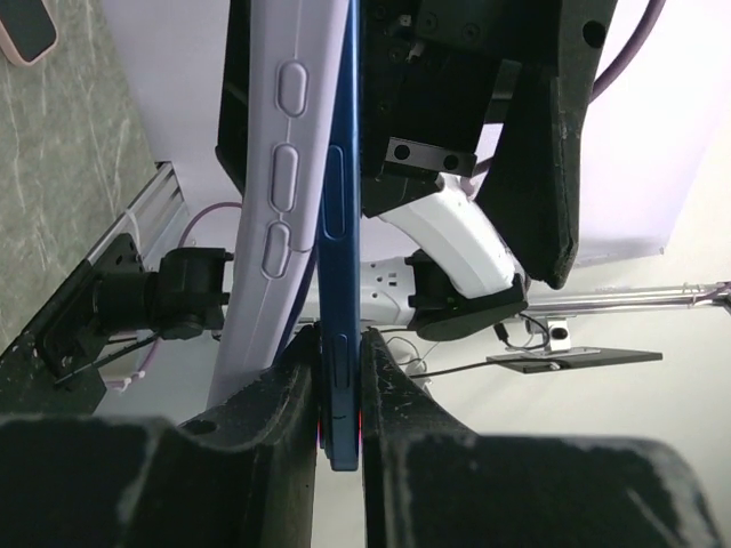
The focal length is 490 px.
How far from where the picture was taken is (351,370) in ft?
0.374

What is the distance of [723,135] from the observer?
32.91 inches

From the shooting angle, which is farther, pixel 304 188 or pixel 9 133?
pixel 9 133

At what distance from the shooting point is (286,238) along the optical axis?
90 mm

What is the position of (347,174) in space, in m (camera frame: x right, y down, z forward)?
(-0.003, -0.018, 0.091)

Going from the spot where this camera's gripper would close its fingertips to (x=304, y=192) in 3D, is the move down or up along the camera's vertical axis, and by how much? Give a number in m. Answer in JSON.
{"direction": "up", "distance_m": 0.033}

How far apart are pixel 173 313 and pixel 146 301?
4.0 cm

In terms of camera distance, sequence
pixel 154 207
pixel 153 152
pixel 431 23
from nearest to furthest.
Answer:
pixel 431 23 → pixel 154 207 → pixel 153 152

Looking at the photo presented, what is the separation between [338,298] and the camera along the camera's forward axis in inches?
4.12

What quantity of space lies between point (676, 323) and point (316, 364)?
1249mm

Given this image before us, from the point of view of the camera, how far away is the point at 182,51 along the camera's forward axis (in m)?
0.647

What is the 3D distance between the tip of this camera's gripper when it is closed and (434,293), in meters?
0.362

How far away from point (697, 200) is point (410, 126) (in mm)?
944

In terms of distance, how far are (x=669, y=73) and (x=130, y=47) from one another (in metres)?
0.762

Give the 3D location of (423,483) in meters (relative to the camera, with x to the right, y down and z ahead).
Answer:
(0.004, 0.014, 0.033)

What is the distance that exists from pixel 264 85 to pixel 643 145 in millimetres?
882

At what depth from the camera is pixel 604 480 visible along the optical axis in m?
0.032

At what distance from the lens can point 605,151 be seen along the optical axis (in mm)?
800

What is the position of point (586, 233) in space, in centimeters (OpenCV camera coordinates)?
(40.5, -7.4, 90.3)

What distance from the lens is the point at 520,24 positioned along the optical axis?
169mm

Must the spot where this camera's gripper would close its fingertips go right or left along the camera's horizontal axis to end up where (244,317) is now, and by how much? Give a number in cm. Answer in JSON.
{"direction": "left", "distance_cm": 1.8}

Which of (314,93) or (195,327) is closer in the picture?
(314,93)

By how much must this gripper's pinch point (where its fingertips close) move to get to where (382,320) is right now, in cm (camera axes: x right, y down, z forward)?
(2.3, 2.9, 35.7)

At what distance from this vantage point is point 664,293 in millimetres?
856

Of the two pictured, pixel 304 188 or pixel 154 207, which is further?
pixel 154 207

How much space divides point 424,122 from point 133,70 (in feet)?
1.996

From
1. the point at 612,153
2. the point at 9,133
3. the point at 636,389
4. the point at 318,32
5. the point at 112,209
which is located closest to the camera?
the point at 318,32
